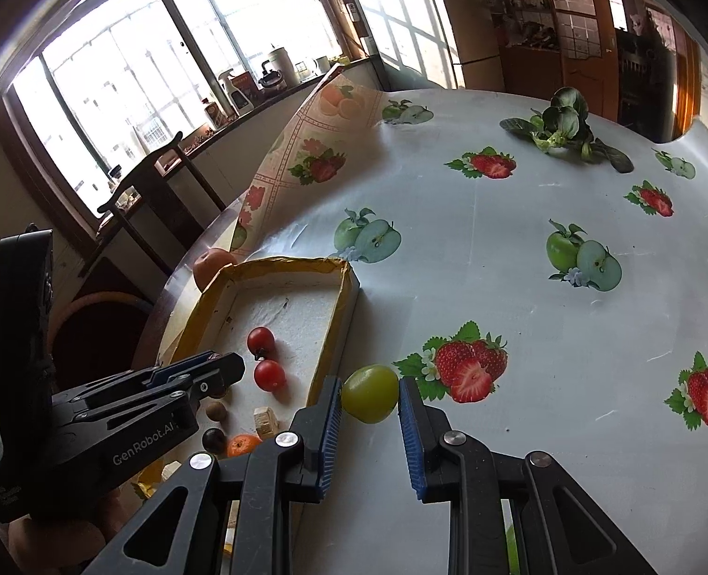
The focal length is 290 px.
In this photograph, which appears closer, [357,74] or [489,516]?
[489,516]

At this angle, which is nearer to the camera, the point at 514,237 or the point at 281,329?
the point at 514,237

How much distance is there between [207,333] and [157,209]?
961mm

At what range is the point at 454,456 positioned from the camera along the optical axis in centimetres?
6.5

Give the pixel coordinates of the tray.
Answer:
(337, 325)

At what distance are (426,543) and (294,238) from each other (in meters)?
0.381

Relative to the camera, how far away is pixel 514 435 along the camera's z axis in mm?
166

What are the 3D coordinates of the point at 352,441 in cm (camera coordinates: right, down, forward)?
(-0.2, 12.3, 20.8)

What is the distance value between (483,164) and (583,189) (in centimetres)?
13.9

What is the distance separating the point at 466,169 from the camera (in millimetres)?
329

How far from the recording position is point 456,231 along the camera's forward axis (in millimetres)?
297

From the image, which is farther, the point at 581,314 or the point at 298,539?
the point at 581,314

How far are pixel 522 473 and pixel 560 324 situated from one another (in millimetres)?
201

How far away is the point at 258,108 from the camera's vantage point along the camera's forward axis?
43.65 inches

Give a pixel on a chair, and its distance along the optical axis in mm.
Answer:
(159, 184), 918 mm

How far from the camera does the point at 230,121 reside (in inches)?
43.00

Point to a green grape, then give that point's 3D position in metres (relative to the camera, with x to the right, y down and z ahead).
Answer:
(371, 393), at (0.007, 0.044, 0.115)

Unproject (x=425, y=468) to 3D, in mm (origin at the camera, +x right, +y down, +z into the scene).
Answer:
(18, 48, 64)

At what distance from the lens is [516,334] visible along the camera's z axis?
21.6 centimetres

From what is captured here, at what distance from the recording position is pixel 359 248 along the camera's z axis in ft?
1.119
